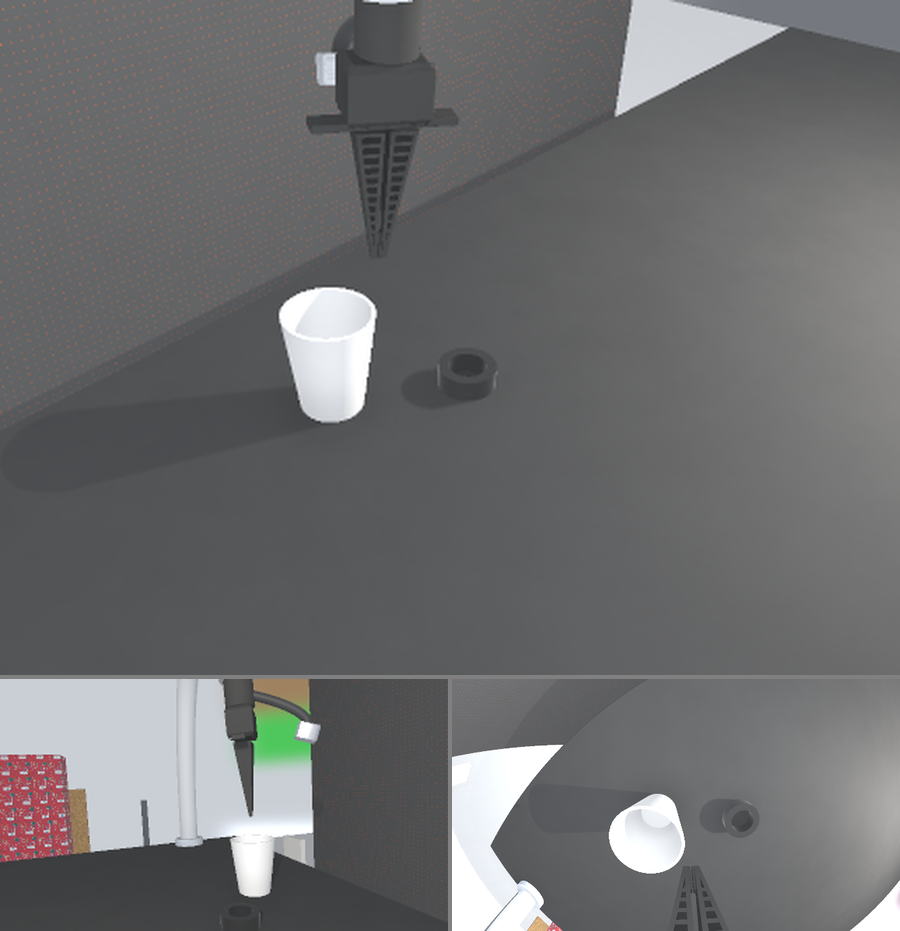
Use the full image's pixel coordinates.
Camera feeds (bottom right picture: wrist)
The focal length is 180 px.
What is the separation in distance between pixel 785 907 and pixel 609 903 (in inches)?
15.50

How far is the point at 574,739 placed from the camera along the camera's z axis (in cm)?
22.3

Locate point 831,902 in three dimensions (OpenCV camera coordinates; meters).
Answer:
(0.438, 0.276, 0.315)

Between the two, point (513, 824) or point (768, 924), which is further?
point (768, 924)

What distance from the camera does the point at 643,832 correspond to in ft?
0.76

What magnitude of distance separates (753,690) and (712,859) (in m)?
0.26

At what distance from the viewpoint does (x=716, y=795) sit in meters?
0.24

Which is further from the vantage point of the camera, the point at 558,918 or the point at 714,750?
the point at 558,918

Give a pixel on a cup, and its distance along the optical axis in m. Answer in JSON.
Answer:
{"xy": [648, 835], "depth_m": 0.233}

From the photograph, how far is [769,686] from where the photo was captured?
18.9 cm

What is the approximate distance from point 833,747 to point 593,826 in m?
0.42

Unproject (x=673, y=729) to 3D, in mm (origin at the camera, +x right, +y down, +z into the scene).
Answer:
(-3, -97, 217)

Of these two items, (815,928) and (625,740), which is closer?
(625,740)

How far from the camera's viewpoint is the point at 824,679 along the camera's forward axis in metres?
0.17

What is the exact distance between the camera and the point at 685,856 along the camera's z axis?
272mm

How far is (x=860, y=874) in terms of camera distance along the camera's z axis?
28.8cm

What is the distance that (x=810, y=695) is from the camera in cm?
18.5

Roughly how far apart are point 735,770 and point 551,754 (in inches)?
55.12
